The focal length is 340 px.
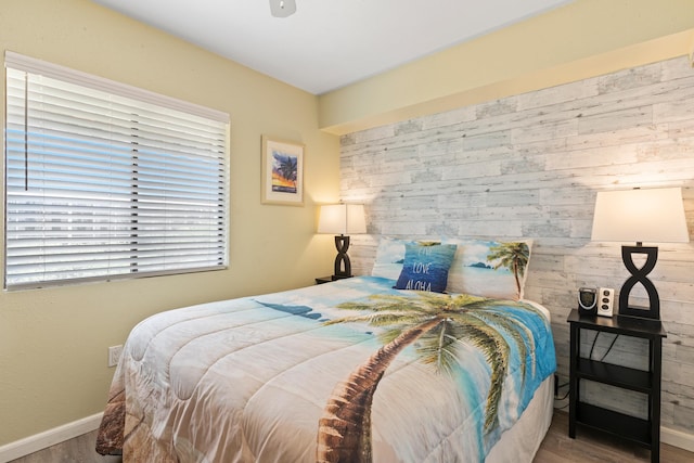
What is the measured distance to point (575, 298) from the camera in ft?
7.65

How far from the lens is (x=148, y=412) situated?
143 cm

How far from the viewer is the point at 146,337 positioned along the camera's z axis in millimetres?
1571

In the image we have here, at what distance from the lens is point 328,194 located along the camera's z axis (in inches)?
147

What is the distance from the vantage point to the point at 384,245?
3.00m

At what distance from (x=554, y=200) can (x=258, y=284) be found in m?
2.47

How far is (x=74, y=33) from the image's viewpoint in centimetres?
204

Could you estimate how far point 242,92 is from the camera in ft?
9.59

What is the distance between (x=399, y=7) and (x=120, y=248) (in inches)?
94.4

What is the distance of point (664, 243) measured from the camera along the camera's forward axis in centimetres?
195

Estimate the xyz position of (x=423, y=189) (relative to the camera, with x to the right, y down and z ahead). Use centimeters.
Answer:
(71, -39, 314)

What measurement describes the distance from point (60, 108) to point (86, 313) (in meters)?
1.24

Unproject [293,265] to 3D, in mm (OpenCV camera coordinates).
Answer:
(-537, 337, 3395)

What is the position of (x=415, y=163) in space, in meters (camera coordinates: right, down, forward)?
(0.65, -0.64, 3.20)

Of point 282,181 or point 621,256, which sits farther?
point 282,181

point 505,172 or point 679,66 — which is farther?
point 505,172

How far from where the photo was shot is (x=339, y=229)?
10.9 feet

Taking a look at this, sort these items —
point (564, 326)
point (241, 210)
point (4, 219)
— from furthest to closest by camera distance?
1. point (241, 210)
2. point (564, 326)
3. point (4, 219)

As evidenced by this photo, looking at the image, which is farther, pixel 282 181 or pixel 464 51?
pixel 282 181

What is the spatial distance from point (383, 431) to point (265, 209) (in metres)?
2.52

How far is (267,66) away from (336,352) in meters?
2.61

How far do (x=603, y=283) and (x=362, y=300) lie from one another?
1591 millimetres

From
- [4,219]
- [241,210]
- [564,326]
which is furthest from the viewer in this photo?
[241,210]
